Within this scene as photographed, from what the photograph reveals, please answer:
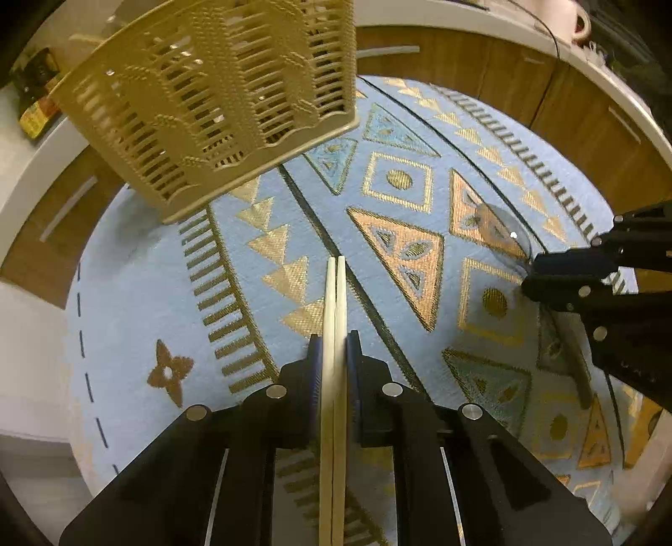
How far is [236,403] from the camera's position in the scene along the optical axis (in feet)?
0.405

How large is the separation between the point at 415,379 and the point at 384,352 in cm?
2.2

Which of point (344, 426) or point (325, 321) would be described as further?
point (325, 321)

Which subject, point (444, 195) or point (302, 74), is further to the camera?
point (444, 195)

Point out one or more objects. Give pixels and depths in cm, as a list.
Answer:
- patterned blue mat (138, 269): 16.0 cm
- tan slotted utensil basket (219, 93): 10.9 cm

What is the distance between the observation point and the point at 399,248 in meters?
0.149

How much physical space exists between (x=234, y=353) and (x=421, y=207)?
145 millimetres

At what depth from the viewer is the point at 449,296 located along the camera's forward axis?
13.6 cm

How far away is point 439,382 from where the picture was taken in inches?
4.73

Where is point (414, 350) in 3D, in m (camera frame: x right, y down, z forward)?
(0.041, 0.038, 0.128)

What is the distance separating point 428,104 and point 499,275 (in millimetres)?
184

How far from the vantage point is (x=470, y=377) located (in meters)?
0.119

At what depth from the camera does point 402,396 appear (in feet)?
0.251

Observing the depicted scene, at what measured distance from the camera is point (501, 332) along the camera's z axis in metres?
0.126

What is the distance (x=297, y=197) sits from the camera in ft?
0.550

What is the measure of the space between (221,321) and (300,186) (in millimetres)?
104

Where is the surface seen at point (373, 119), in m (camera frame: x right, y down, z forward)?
(0.033, -0.141, 0.195)
